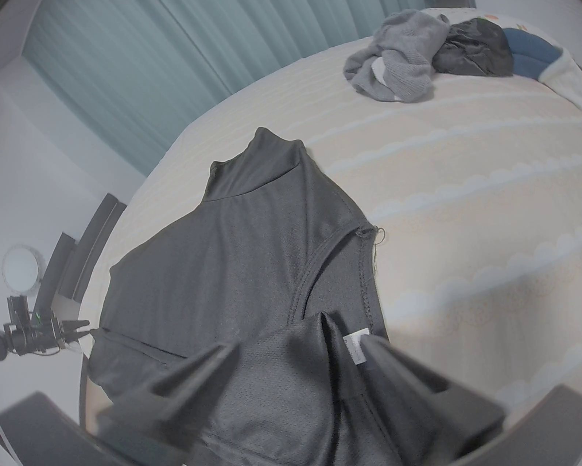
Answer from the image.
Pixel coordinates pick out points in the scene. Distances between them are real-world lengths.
measured distance the spot at (368, 257) to the spot at (419, 167):
4.1 inches
the spot at (368, 257) observed depth:
5.2 inches
camera depth of the spot at (281, 300):
5.7 inches
more distant: the spot at (274, 135) or the spot at (291, 155):
the spot at (274, 135)
the spot at (322, 244) distance to camera:
5.8 inches
